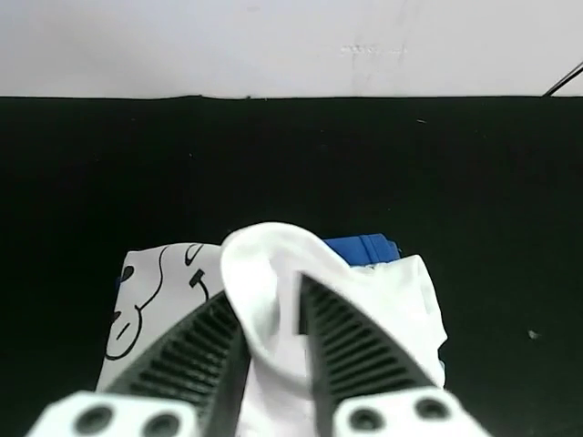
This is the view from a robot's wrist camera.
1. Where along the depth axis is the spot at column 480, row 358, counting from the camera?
The depth is 29.9 centimetres.
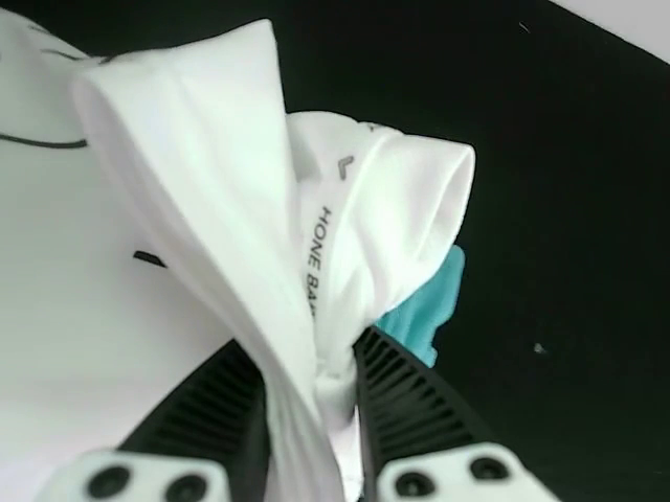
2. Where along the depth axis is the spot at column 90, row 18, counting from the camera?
The depth is 20.9 centimetres.
